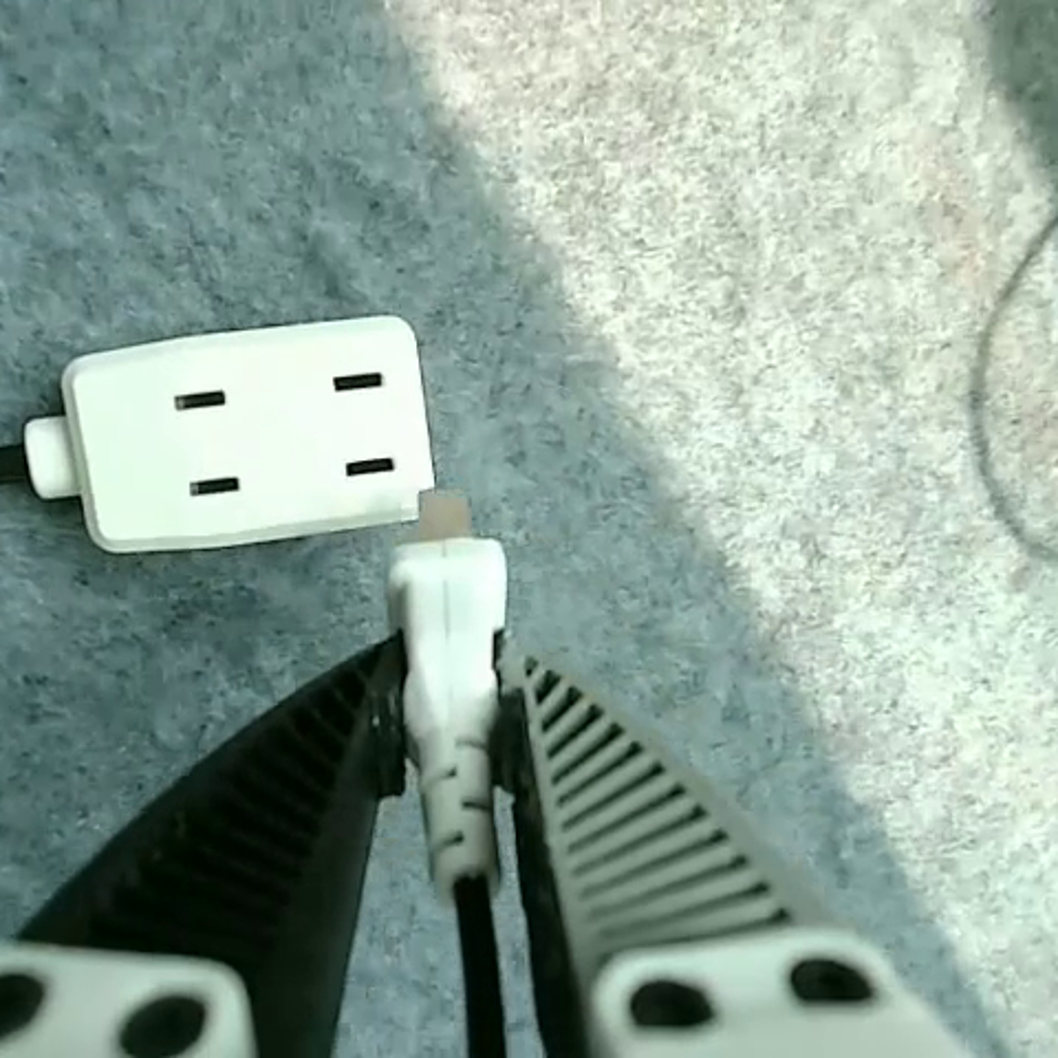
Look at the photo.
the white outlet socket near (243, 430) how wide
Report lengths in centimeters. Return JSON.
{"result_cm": 3.0}
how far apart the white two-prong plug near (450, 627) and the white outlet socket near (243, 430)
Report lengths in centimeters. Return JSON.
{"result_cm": 4.3}
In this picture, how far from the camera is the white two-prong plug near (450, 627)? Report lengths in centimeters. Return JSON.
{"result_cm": 12.3}
